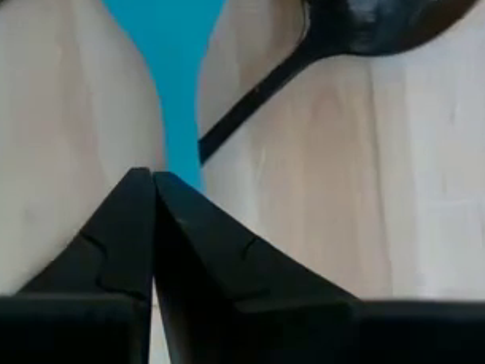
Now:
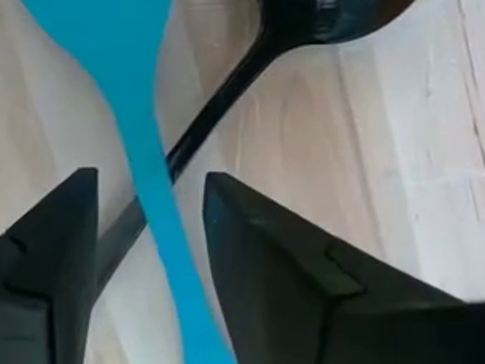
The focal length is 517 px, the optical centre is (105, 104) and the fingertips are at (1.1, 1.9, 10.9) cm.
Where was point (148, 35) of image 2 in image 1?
[199, 27]
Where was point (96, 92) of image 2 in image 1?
[145, 74]
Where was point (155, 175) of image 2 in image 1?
[187, 157]
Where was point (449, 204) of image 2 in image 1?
[458, 226]
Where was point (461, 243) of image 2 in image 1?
[464, 265]
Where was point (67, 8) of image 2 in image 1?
out of view
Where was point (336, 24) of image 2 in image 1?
[373, 40]
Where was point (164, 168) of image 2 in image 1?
[196, 151]
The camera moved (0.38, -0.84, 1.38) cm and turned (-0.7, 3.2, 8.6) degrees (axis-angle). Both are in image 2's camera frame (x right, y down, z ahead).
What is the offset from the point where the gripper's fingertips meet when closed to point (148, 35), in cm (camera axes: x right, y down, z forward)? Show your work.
Match in image 1: (199, 27)
Lens distortion: small
With the camera's turn undone = (199, 27) rotated by (0.7, -3.2, -8.6) degrees = (157, 10)
Disparity in y = 10 - 35 = -25 px
Pixels from centre = 10 - 104 = -94 px
Depth = (focal length · move down - pixels from centre · move ahead) / disparity = (517 · (-0.84) - (-94) · 1.38) / (-25) = (-434.28 - (-129.72)) / (-25) = -304.56 / (-25) = 12.2 cm
Right of the camera = (x - centre x) · depth / focal length = (148 - 105) · 12.2 / 517 = 1.0 cm
Down from the camera = (y - centre y) · depth / focal length = (35 - 104) · 12.2 / 517 = -1.6 cm
Offset = (right, down, depth) - fingertips = (1.0, -1.6, 12.2) - (1.1, 1.9, 10.9) = (-0.1, -3.5, 1.3) cm
If I closed now, would that point be between the fingertips? no
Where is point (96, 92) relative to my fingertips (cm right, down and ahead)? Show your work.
Match in image 1: (145, 74)
Lens distortion: small
With the camera's turn undone = (145, 74) rotated by (0.7, -3.2, -8.6) degrees = (111, 64)
Disparity in y = 64 - 92 = -28 px
Pixels from centre = 64 - 104 = -40 px
Depth = (focal length · move down - pixels from centre · move ahead) / disparity = (517 · (-0.84) - (-40) · 1.38) / (-28) = (-434.28 - (-55.2)) / (-28) = -379.08 / (-28) = 13.5 cm
Right of the camera = (x - centre x) · depth / focal length = (96 - 105) · 13.5 / 517 = -0.2 cm
Down from the camera = (y - centre y) · depth / focal length = (92 - 104) · 13.5 / 517 = -0.3 cm
Offset = (right, down, depth) - fingertips = (-0.2, -0.3, 13.5) - (1.1, 1.9, 10.9) = (-1.3, -2.2, 2.6) cm
If I closed now, would that point be between the fingertips? no
